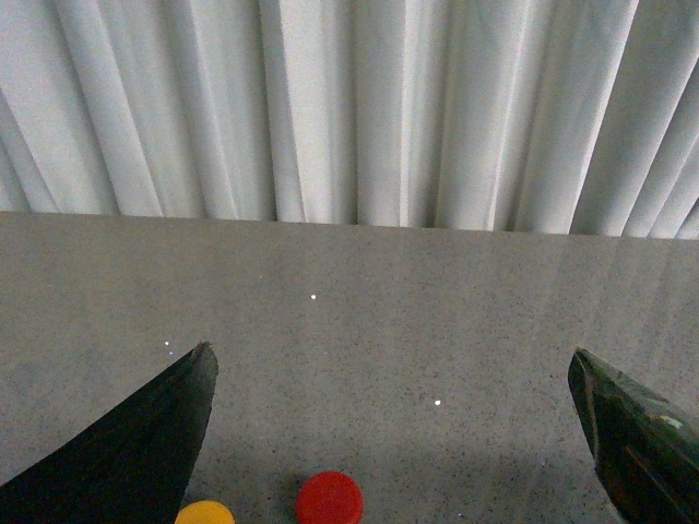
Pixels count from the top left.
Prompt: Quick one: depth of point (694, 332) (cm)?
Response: 47.9 cm.

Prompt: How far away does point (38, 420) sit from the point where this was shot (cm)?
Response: 36.7 cm.

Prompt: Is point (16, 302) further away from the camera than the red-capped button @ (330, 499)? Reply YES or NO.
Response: YES.

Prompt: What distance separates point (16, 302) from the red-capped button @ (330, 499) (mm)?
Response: 475 mm.

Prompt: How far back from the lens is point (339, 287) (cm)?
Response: 54.5 cm.

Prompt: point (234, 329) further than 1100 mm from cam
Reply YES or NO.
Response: NO.

